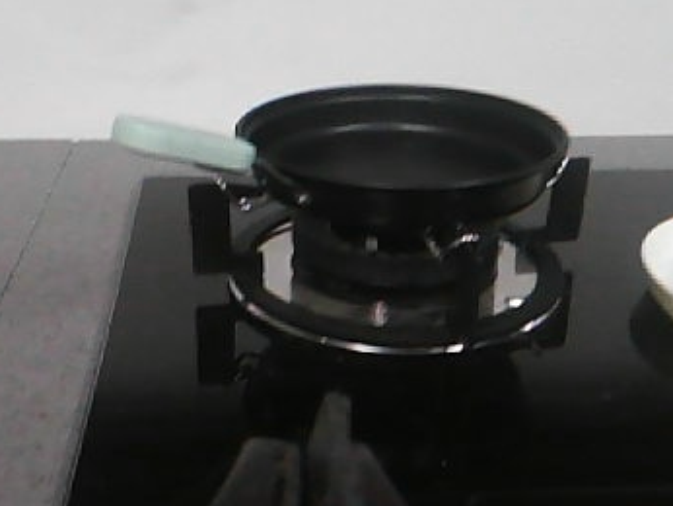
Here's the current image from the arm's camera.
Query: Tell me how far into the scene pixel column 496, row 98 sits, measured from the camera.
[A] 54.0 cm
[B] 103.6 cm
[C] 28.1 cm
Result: A
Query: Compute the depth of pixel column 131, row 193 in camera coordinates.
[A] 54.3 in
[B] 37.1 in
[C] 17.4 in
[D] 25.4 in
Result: D
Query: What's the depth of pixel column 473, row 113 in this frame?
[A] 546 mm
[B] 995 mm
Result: A
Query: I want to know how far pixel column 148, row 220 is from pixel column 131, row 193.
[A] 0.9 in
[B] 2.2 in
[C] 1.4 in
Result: B
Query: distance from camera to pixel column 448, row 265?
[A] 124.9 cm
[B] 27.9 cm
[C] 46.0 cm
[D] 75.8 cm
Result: C
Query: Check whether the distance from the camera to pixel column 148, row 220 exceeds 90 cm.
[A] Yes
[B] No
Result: B
